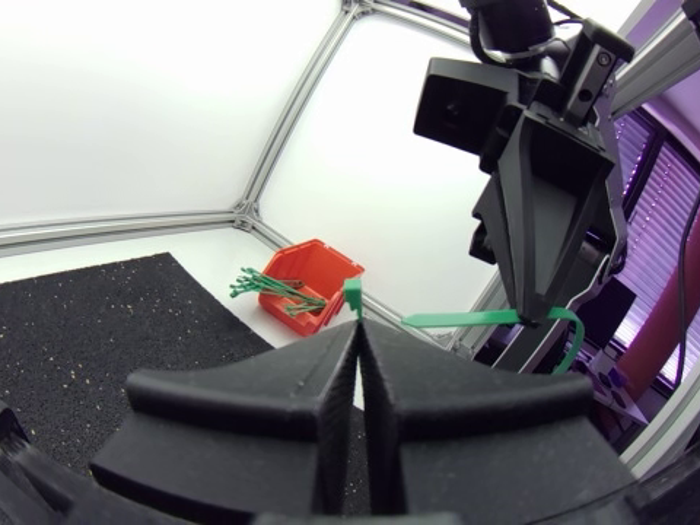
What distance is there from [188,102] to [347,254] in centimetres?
55.5

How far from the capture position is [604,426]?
127.7 cm

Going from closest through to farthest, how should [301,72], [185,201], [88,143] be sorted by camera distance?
[88,143] < [185,201] < [301,72]

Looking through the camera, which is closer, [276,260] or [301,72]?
[276,260]

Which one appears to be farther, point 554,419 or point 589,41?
point 589,41

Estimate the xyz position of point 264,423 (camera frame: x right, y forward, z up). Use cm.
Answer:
(-1.1, 3.9, -2.1)

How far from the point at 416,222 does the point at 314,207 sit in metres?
0.28

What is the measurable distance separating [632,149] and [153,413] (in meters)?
3.03

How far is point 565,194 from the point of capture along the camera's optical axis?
118 mm

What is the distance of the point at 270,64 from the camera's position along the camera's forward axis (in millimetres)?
704

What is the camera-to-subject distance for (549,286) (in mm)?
102

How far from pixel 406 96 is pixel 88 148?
743 mm

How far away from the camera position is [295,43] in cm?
71.6

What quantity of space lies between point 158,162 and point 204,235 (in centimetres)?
23.6

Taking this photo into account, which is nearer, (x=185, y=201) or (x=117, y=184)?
(x=117, y=184)

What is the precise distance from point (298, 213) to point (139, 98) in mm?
546

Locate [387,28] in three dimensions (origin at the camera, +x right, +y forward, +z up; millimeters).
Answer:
(100, 746, 645)

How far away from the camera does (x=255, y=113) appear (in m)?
0.78

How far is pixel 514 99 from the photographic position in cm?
13.6

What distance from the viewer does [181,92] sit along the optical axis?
0.54m

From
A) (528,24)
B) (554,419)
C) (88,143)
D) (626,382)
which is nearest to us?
(554,419)

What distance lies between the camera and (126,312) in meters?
0.41

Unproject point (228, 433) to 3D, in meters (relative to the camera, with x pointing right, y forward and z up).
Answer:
(-0.017, 0.040, -0.024)
